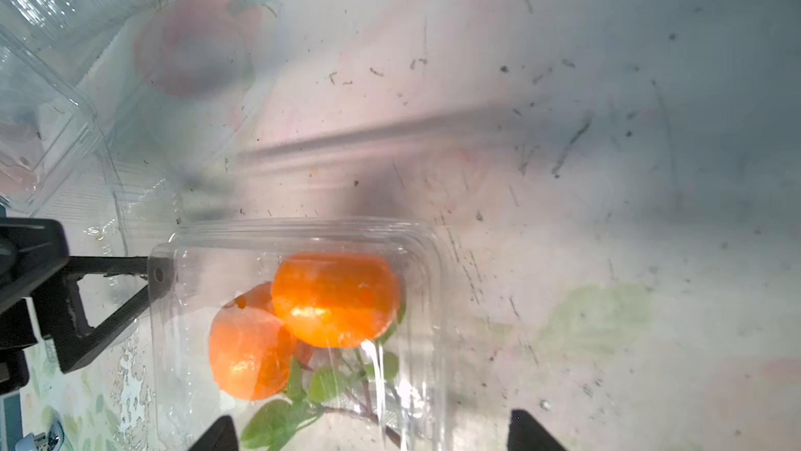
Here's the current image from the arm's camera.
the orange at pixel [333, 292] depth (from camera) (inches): 6.4
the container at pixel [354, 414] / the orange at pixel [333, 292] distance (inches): 3.8
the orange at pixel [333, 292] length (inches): 2.5
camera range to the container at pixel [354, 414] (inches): 8.5
